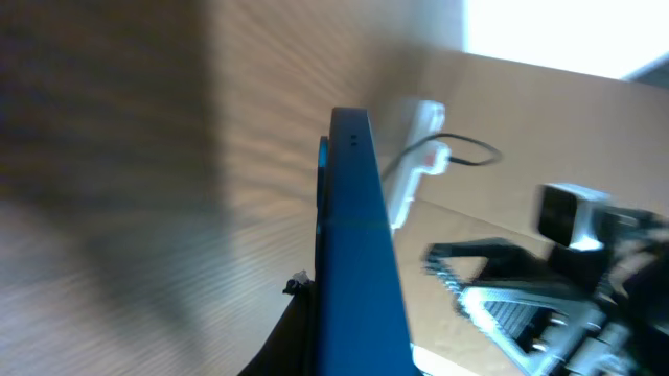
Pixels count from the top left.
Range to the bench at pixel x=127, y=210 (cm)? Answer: 10.7 centimeters
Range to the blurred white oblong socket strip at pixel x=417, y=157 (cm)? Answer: 51.4 centimeters
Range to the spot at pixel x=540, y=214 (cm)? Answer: 25.9 centimeters
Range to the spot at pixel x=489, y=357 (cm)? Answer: 87.5 centimeters
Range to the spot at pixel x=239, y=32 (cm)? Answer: 12.6 centimeters
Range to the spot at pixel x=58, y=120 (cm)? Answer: 8.1 centimeters
